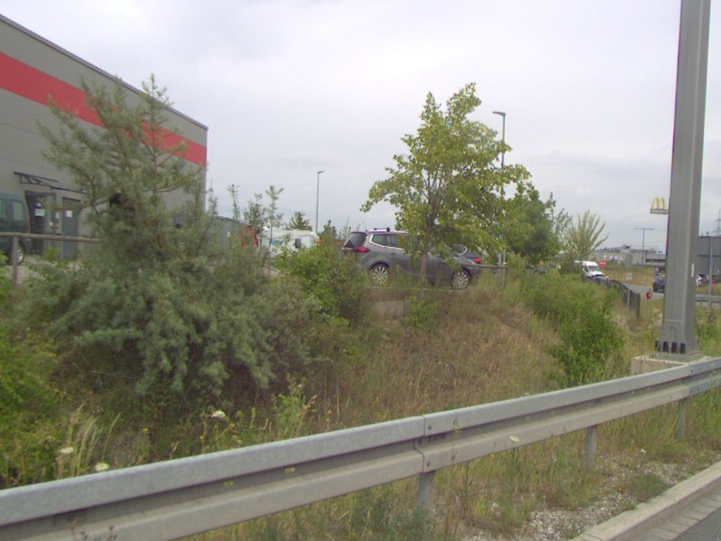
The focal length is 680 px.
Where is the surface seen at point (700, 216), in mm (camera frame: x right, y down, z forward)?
(5438, -832, 10666)

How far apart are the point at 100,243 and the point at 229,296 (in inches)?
67.8

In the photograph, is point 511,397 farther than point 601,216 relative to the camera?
No

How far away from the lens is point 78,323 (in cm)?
875

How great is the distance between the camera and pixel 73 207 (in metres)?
8.44

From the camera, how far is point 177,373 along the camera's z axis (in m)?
8.02

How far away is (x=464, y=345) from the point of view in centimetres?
1428

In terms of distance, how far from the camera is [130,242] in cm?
916

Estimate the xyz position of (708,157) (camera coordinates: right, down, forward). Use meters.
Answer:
(5.86, -1.83, 11.26)

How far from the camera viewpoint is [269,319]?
32.2 ft

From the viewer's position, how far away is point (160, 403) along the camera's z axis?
8.74 m

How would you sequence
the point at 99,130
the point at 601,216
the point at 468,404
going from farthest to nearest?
1. the point at 601,216
2. the point at 468,404
3. the point at 99,130

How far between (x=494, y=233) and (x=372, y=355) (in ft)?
11.5

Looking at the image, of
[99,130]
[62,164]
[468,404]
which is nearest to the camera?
[62,164]

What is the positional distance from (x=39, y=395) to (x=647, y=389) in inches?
240

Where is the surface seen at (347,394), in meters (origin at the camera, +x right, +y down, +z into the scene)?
(-0.21, 2.01, 11.41)

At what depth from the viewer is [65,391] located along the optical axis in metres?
8.43

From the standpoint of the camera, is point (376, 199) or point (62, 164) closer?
point (62, 164)

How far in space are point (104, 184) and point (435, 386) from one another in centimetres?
718

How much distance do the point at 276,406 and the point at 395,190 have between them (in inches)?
274

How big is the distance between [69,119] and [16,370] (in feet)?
10.7

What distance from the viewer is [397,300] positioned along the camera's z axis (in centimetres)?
1545
